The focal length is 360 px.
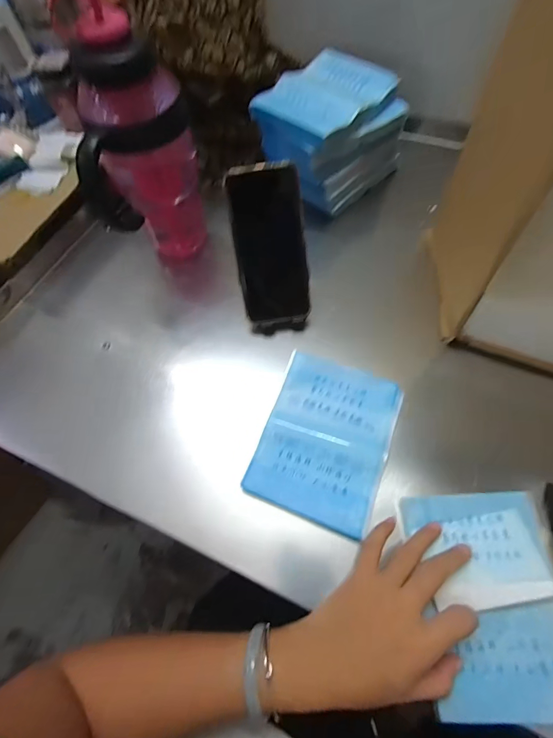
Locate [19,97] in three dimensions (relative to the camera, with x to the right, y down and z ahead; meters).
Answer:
(-0.364, -0.383, 0.507)

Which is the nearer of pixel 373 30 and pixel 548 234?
pixel 548 234

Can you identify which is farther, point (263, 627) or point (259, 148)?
point (259, 148)

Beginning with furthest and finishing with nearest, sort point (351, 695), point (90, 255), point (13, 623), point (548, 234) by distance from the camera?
1. point (13, 623)
2. point (90, 255)
3. point (548, 234)
4. point (351, 695)

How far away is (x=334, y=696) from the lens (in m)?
0.26

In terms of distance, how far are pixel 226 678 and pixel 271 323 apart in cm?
34.2

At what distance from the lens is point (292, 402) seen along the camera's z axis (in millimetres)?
388

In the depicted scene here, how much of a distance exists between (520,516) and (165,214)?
52.0 cm

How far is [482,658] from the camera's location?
0.29 meters

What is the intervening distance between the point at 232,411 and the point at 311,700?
2.113ft

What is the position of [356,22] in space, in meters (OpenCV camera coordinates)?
(0.132, -0.567, 0.588)

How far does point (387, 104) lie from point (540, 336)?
36.0 centimetres

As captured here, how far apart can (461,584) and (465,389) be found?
0.40 meters

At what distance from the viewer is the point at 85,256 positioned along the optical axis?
56.9 centimetres

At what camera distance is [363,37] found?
59.9 cm

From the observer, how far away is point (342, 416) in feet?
1.25

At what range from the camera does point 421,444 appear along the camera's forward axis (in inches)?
26.74

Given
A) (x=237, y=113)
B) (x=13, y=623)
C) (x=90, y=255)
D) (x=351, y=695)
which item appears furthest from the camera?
(x=13, y=623)

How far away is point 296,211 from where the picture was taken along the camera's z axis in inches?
15.15

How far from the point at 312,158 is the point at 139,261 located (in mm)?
369

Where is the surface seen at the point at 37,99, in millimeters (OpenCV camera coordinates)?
(-346, -391, 520)

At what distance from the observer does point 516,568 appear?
0.30 m
